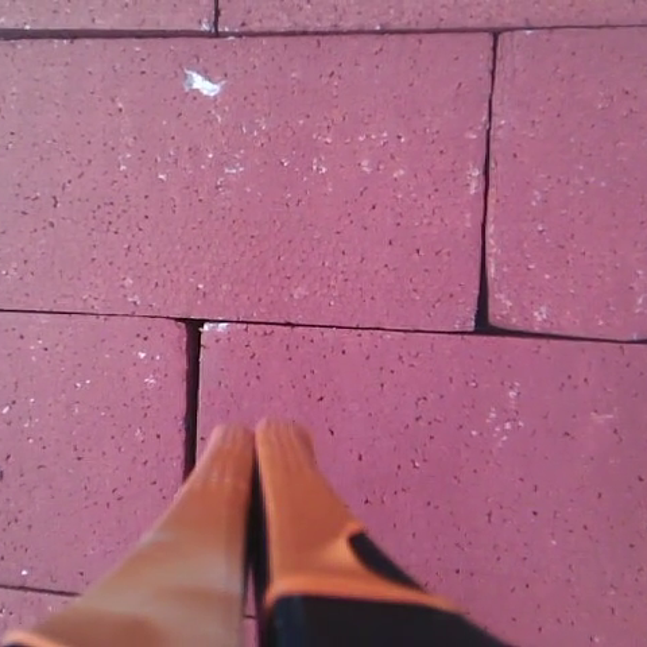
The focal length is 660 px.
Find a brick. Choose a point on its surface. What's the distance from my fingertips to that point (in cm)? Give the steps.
Where the fingertips would meet: at (257, 471), depth ≈ 12.0 cm
Brick: at (591, 228), depth ≈ 25.5 cm
Forward = object depth − fingertip depth = 25.5 − 12.0 = 13.5 cm
Right of the fingertips ≈ 12.6 cm
Down from the fingertips ≈ -5.7 cm
Distance = √(forward² + right² + down²) = √(13.5² + 12.6² + (-5.7)²) = 19.3 cm
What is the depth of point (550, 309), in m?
0.257
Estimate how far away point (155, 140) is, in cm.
28.4
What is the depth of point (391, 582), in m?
0.070
